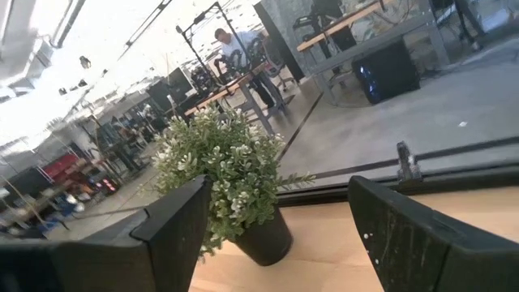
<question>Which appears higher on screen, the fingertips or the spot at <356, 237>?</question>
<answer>the fingertips</answer>
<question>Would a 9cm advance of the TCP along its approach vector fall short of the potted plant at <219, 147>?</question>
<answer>yes</answer>
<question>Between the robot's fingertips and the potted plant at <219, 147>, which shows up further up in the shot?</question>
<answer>the potted plant at <219, 147></answer>
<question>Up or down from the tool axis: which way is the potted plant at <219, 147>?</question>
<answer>down</answer>
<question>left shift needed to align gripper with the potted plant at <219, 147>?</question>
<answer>yes</answer>
